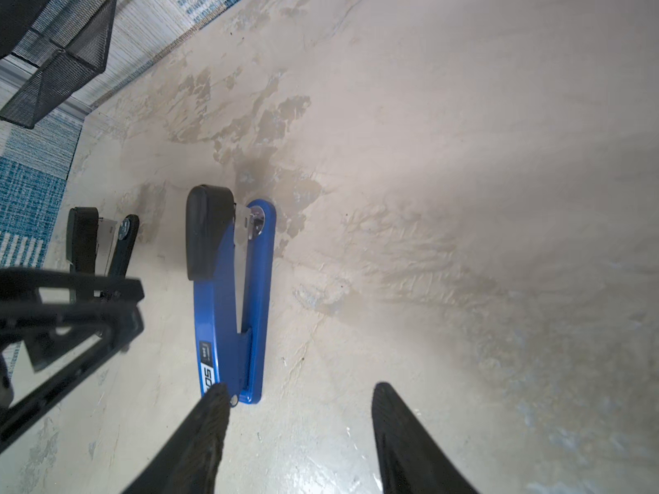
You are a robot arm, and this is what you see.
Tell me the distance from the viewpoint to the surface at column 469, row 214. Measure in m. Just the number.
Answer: 0.168
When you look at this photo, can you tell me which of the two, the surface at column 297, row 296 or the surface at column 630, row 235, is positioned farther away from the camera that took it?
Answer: surface at column 297, row 296
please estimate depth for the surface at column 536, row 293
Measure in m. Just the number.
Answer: 0.147
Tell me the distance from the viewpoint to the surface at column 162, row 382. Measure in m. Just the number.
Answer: 0.261
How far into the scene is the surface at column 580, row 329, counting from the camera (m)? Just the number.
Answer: 0.138
